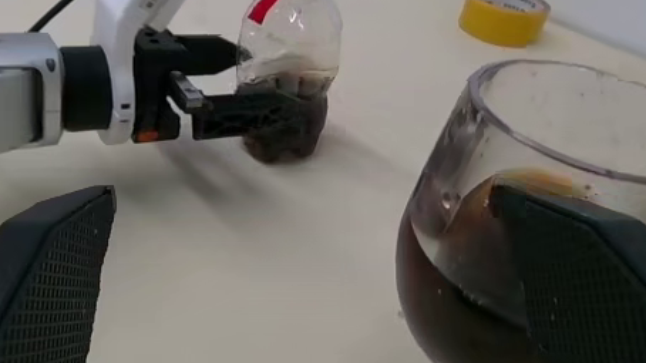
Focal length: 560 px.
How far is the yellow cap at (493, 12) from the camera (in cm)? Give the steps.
Actual span ≈ 8.3 cm
Opposite edges: (466, 3), (541, 28)
Span in pixels = √((541 - 466)² + (28 - 3)²) = 79 px
Depth = focal length · actual span / span in pixels = 560 · 8.3 / 79 = 58.8 cm
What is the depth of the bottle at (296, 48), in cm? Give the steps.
Actual span ≈ 6.4 cm
Opposite edges: (238, 43), (338, 52)
Span in pixels = √((338 - 238)² + (52 - 43)²) = 100 px
Depth = focal length · actual span / span in pixels = 560 · 6.4 / 100 = 35.8 cm
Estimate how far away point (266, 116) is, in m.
0.343
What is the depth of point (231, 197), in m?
0.353
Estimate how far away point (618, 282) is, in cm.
6.9
